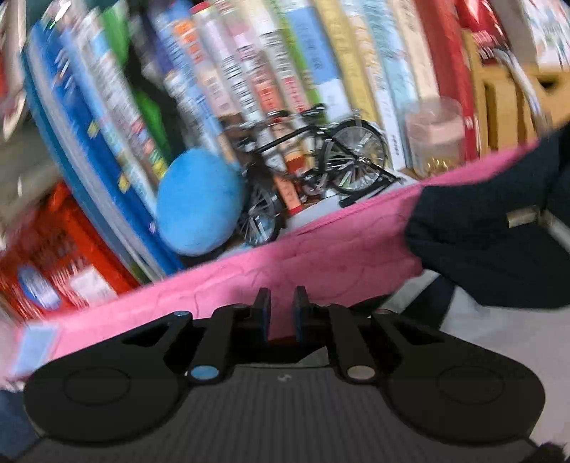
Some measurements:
> Which one is more in the foreground, the spot at pixel [340, 163] or the spot at pixel [174, 124]?
A: the spot at pixel [174, 124]
B: the spot at pixel [340, 163]
A
> Which one is more in the foreground, the spot at pixel [122, 348] or the spot at pixel [386, 90]?
A: the spot at pixel [122, 348]
B: the spot at pixel [386, 90]
A
> Which one is more in the foreground, the spot at pixel [253, 386] or the spot at pixel [470, 46]?
A: the spot at pixel [470, 46]
B: the spot at pixel [253, 386]
B
> Distance from the spot at pixel [253, 386] to the spot at pixel [470, 46]?
A: 83.2 centimeters
B: 18.4 centimeters
C: 30.5 centimeters
D: 50.3 centimeters
C
> Please tell me the depth of the spot at pixel [358, 21] as seen from the camera.
A: 8.6 centimeters
B: 16.9 centimeters
C: 33.1 centimeters
B
> In the actual world, the spot at pixel [122, 348] is how far from the spot at pixel [386, 90]?
A: 11.8 centimeters
B: 25.5 centimeters
C: 17.4 centimeters
B
> Report the point-to-point distance between the spot at pixel [174, 124] and the spot at pixel [340, 163].
A: 9.0 centimeters
B: 15.2 centimeters
B
